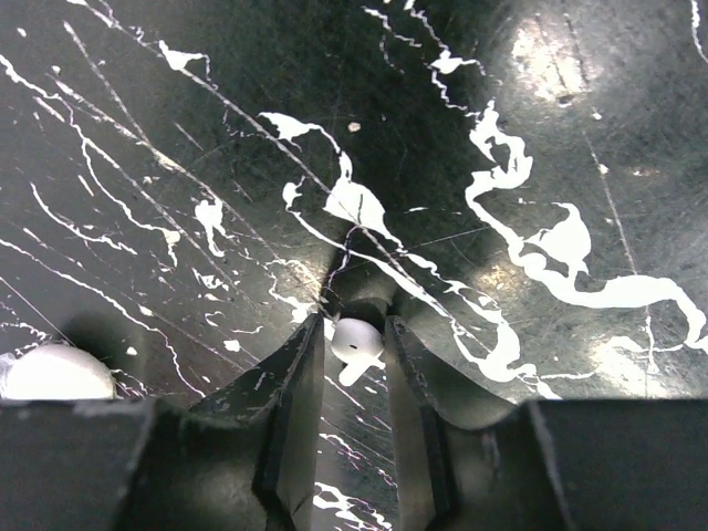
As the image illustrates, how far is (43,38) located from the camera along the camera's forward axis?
0.119 meters

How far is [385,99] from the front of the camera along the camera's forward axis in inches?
4.43

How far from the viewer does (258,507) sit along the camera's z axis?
6.3 cm

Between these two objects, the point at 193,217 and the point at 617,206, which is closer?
the point at 617,206

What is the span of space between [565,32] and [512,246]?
5.6cm

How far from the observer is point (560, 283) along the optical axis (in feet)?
0.433

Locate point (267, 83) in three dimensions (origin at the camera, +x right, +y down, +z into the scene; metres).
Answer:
(-0.024, -0.050, 0.116)

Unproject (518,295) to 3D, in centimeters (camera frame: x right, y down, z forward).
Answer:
(5.1, 0.8, 13.7)

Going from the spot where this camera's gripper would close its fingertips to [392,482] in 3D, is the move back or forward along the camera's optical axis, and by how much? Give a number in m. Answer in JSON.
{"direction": "forward", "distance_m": 0.053}

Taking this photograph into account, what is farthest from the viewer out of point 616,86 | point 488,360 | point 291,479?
point 488,360

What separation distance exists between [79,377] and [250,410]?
0.144 meters

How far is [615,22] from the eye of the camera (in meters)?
0.096

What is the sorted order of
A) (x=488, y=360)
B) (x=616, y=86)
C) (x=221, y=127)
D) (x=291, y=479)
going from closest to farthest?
(x=291, y=479) → (x=616, y=86) → (x=221, y=127) → (x=488, y=360)

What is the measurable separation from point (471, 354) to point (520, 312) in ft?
0.079

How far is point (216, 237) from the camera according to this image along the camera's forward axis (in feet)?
0.475

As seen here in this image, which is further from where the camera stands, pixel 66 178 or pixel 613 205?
pixel 66 178

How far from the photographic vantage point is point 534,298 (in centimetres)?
13.6

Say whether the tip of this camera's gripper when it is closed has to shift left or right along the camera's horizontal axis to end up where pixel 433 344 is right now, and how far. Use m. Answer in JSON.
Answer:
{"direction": "right", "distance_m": 0.028}

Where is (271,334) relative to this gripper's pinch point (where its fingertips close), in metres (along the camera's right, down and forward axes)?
(-0.031, 0.005, 0.015)

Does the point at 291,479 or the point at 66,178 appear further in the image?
the point at 66,178

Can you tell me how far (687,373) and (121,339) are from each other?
0.212 meters

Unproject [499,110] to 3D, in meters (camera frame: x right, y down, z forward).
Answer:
(0.036, -0.041, 0.109)

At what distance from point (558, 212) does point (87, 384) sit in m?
0.190

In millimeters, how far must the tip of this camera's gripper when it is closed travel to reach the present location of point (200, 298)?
58

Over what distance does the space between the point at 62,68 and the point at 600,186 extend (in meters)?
0.154

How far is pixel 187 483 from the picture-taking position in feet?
0.136

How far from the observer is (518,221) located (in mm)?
124
